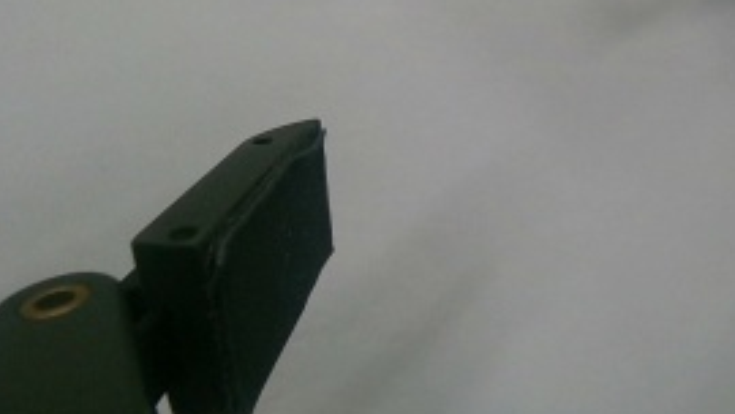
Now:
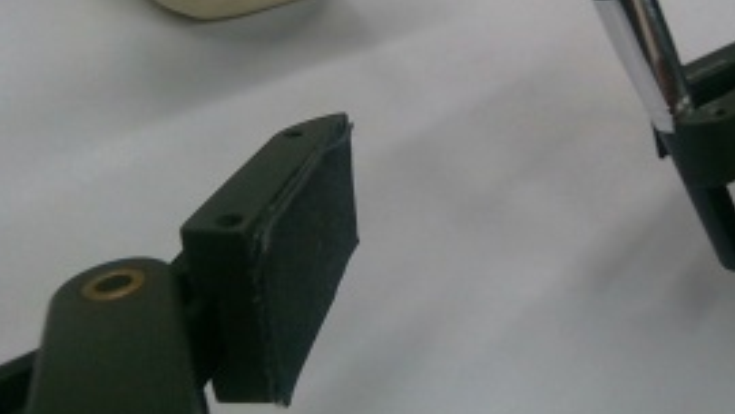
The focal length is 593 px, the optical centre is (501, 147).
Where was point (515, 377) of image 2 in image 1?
[690, 130]
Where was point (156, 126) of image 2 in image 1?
out of view
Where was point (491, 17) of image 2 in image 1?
out of view
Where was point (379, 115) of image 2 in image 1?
out of view
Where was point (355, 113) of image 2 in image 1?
out of view
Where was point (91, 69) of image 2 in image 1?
out of view
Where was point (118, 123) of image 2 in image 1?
out of view
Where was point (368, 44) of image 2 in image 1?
out of view
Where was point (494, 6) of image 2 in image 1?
out of view
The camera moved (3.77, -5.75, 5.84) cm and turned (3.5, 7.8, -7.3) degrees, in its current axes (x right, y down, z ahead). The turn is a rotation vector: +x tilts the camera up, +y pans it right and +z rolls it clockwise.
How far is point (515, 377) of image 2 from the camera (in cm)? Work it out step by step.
In image 1: (690, 130)
Lens distortion: small
Corrected for the turn = (690, 130) rotated by (-3.5, -7.8, 7.3) degrees = (603, 185)
Shift in y = 185 − 377 = -192 px
Pixels from centre = 185 − 147 = 38 px
Depth = (focal length × move down − pixels from centre × move ahead) / shift = (593 × (-5.75) − 38 × 5.84) / (-192) = (-3409.75 − 221.92) / (-192) = -3631.67 / (-192) = 18.9 cm
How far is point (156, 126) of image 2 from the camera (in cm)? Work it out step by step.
In image 1: out of view, so can't triangulate
Estimated depth ≈ 18.1 cm
